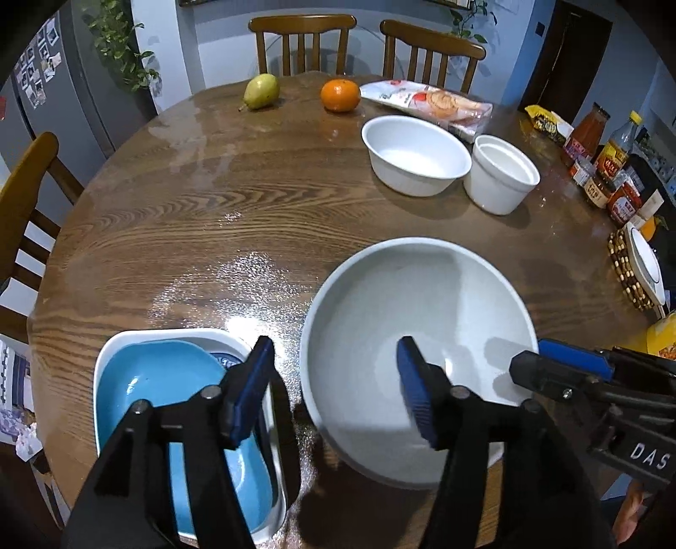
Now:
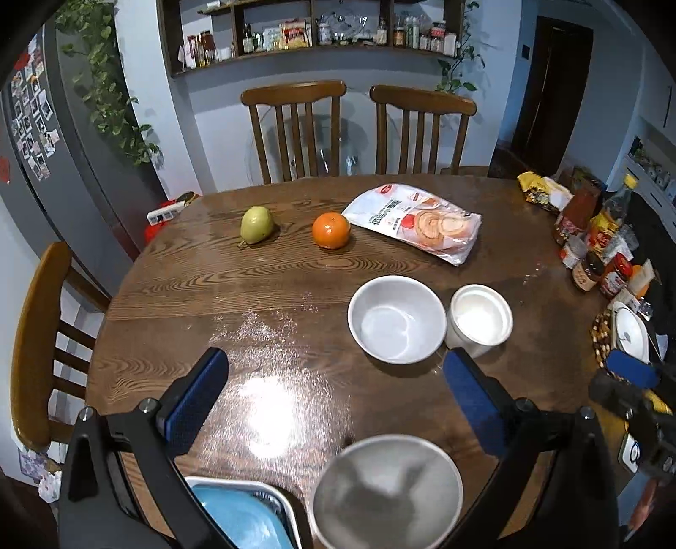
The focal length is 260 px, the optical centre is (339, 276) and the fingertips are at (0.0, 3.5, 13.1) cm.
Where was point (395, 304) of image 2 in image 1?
[412, 139]
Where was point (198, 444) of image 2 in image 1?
[151, 298]
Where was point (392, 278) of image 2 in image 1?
[408, 118]
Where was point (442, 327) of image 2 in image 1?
[466, 159]
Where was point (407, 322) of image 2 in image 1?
[426, 152]
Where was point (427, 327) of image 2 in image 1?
[449, 158]
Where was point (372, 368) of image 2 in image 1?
[386, 202]
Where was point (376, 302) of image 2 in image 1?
[391, 133]
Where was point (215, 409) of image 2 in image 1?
[183, 250]
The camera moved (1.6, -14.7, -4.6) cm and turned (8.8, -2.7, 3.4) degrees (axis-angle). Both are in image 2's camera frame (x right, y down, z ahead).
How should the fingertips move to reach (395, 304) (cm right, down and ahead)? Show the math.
Match in image 1: (412, 139)
Lens distortion: too large to triangulate
Depth by eye: about 33.4 cm
Right of the camera: about 7.4 cm
Down from the camera: about 3.7 cm
From the fingertips = (right, down, depth) - fingertips = (7.4, 3.7, 33.4) - (0.0, 3.5, 13.1) = (7.4, 0.2, 20.3) cm
Between the fingers? no
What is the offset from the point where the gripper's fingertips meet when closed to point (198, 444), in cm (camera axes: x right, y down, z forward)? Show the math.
Match in image 1: (151, 298)
Lens distortion: too large to triangulate
Depth by eye: about 22.8 cm
Right of the camera: about -16.9 cm
Down from the camera: about 20.2 cm
From the fingertips = (right, down, depth) - fingertips = (-16.9, 20.2, 22.8) - (0.0, 3.5, 13.1) = (-16.9, 16.7, 9.7) cm
Between the fingers? no
